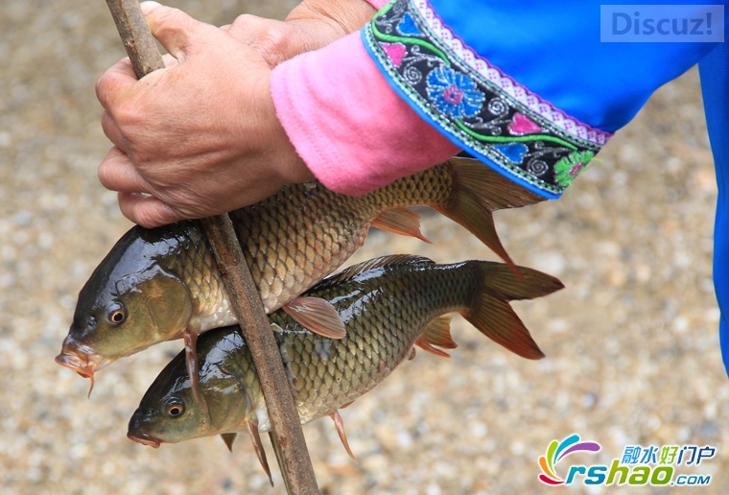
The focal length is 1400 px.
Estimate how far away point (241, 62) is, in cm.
72.0
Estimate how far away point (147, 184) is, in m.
0.744
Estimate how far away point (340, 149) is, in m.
0.689
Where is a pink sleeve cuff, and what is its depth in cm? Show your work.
Pixel: (352, 119)
Edges: (281, 63), (417, 171)
Apparent size = √((417 - 281)² + (171 - 63)²) = 174 px
Real size ≈ 8.5 cm
Depth = focal length · real size / apparent size = 1400 · 8.5 / 174 = 68.4 cm
